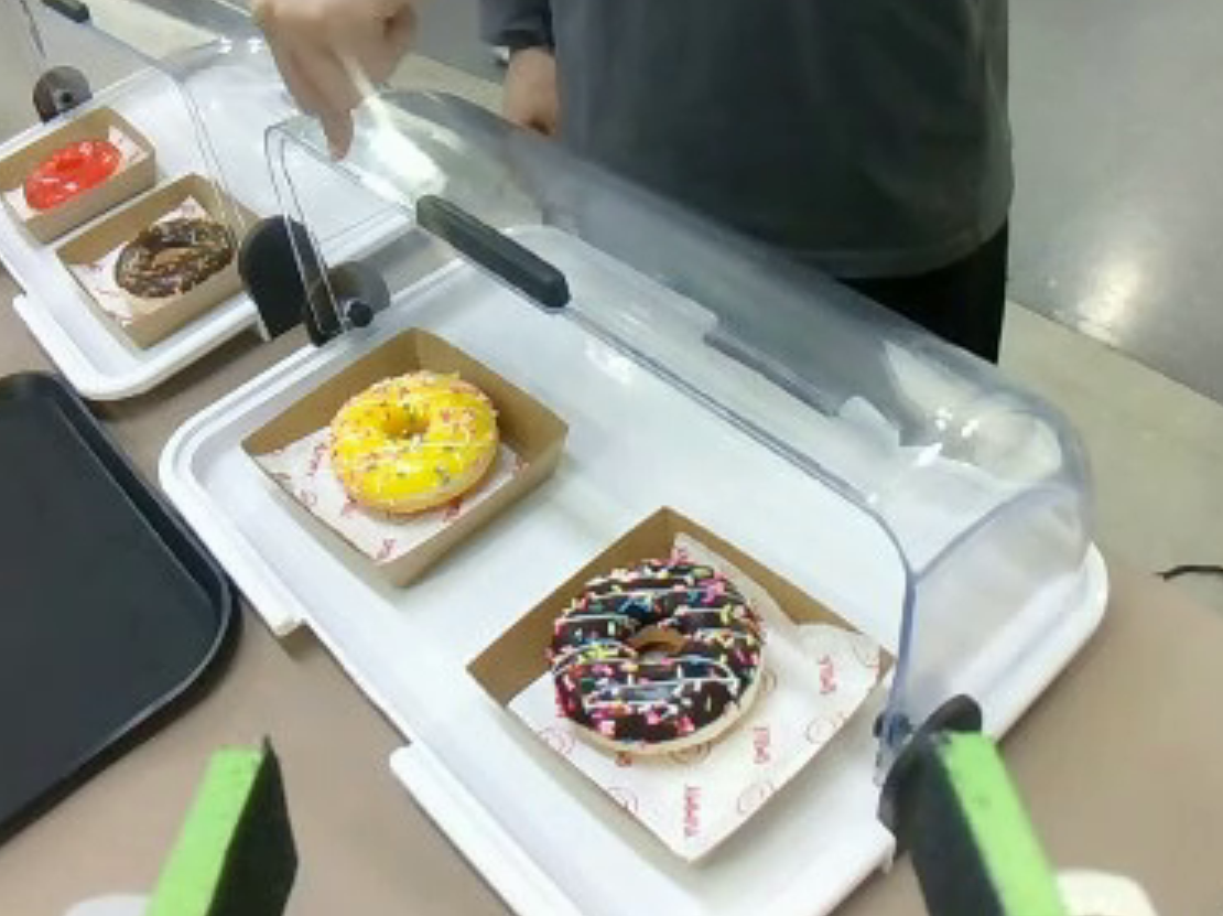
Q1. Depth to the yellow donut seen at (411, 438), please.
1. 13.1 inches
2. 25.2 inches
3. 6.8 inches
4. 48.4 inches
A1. 2. 25.2 inches

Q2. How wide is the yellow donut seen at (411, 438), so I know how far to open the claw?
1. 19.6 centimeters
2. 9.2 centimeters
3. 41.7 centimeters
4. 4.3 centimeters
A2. 2. 9.2 centimeters

